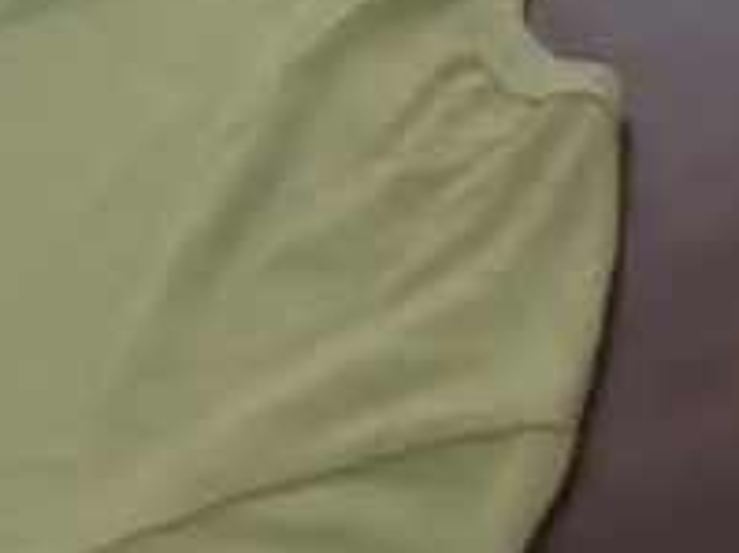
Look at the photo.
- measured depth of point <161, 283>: 38.5 centimeters
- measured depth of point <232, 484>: 30.9 centimeters
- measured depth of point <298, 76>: 44.0 centimeters
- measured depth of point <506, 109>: 38.7 centimeters
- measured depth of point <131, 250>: 40.5 centimeters
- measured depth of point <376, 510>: 28.9 centimeters
